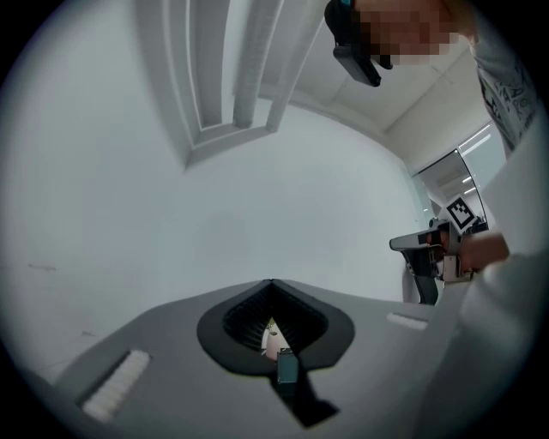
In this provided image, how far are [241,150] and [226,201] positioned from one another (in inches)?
13.88

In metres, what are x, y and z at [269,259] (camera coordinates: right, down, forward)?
(-0.015, 0.191, 0.587)

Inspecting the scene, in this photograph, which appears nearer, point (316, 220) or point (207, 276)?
point (207, 276)

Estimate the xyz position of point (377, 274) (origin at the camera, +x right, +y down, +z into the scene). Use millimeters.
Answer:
(726, 391, 710)

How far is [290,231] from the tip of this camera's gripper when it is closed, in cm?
54.6

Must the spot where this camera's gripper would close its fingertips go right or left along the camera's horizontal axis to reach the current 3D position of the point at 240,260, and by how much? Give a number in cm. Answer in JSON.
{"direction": "left", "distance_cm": 15.3}

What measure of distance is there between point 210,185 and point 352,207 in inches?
35.53

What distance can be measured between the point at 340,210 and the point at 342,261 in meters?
0.320

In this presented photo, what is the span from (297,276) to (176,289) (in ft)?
1.836

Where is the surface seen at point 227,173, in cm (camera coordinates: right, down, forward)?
(-24.7, -24.6, 66.2)

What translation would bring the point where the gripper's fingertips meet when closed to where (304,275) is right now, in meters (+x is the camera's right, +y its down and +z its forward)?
(0.146, 0.230, 0.490)

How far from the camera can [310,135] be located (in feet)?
3.082

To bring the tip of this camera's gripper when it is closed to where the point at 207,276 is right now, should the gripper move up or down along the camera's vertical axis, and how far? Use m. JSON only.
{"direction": "down", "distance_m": 0.199}

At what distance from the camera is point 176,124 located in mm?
430

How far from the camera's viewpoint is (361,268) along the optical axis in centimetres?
69.0

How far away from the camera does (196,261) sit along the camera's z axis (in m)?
0.504

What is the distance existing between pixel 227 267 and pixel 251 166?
549mm

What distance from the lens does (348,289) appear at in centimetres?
63.0

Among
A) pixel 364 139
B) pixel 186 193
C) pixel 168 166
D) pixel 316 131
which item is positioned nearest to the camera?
pixel 168 166

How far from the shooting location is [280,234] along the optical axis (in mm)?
633

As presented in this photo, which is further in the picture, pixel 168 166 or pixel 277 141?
pixel 277 141

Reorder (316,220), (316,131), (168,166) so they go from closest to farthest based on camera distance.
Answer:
(168,166) < (316,220) < (316,131)

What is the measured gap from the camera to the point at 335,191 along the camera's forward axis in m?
0.810

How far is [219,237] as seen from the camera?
1.839 ft

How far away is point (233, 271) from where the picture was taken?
533 millimetres

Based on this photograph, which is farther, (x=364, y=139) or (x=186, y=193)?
(x=364, y=139)

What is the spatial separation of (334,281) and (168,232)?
2.857 feet
